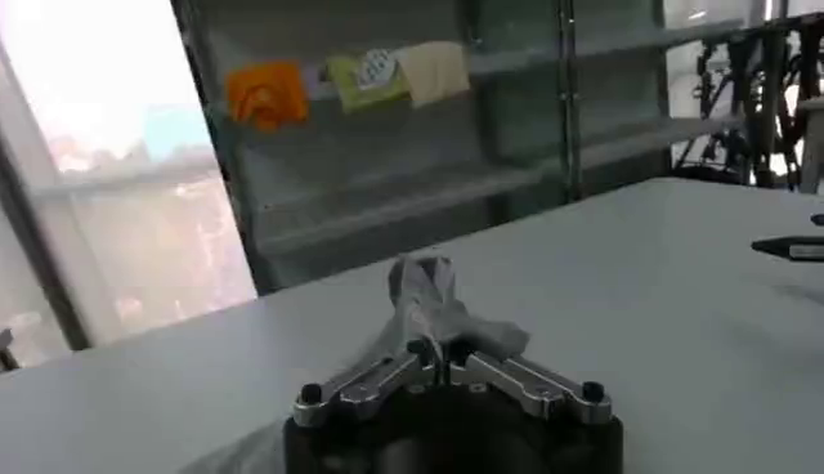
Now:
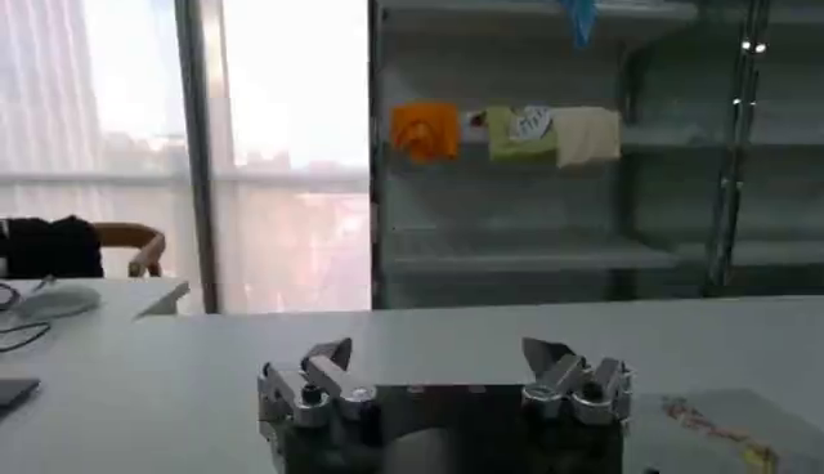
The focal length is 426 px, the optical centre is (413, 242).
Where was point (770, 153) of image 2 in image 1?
[596, 62]
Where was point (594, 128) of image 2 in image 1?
[439, 63]
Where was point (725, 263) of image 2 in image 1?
[576, 169]
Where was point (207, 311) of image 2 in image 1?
[74, 347]
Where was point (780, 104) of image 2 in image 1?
[596, 16]
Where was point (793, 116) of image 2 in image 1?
[608, 25]
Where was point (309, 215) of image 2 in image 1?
[168, 212]
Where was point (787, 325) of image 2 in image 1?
[622, 216]
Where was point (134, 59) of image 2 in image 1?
out of view
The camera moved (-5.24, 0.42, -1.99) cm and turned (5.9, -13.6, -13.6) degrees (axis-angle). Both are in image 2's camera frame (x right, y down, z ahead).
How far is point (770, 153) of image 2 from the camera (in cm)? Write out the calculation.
Match in image 1: (596, 62)
Lens distortion: small
Without the rotation = (596, 62) rotated by (-5.9, 13.6, 13.6) degrees = (761, 154)
Disparity in x = 761 − 770 = -9 px, too small to triangulate
Depth ≈ 161.0 cm
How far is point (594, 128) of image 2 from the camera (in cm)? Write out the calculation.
Match in image 1: (439, 63)
Lens distortion: small
Without the rotation = (439, 63) rotated by (-5.9, 13.6, 13.6) degrees = (578, 128)
Disparity in x = 578 − 594 = -16 px
Pixels from centre = 578 − 413 = 165 px
Depth = (focal length × move right − pixels from centre × move ahead) / disparity = (426 × (-5.24) − 165 × (-1.99)) / (-16) = (-2232.24 − (-328.35)) / (-16) = -1903.89 / (-16) = 119.0 cm
